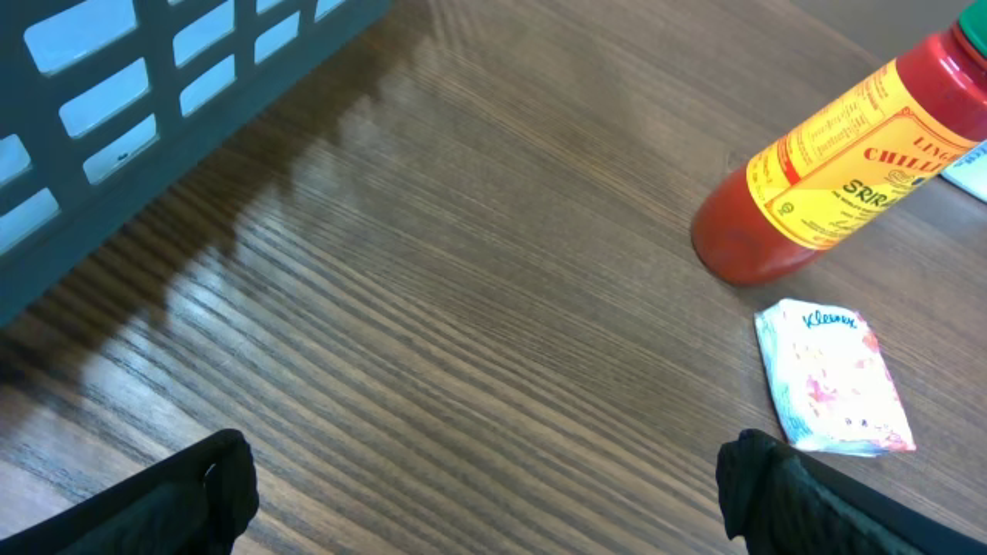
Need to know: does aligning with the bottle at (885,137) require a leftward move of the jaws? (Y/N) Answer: N
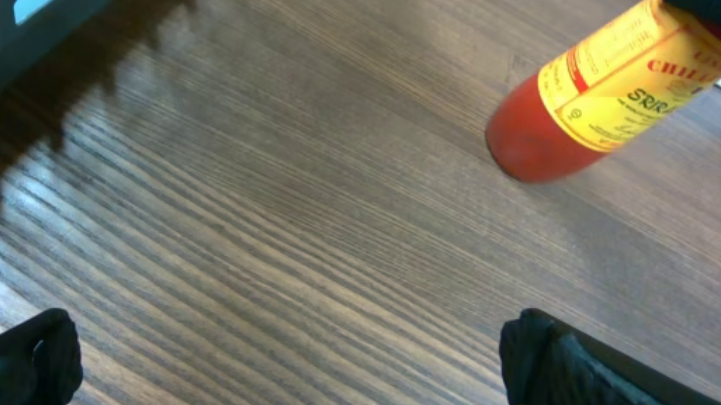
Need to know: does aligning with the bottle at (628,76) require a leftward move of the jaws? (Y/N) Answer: N
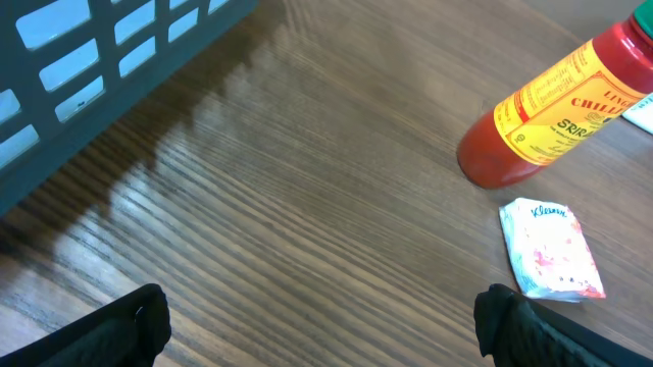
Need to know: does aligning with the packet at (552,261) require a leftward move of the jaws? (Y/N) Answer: N
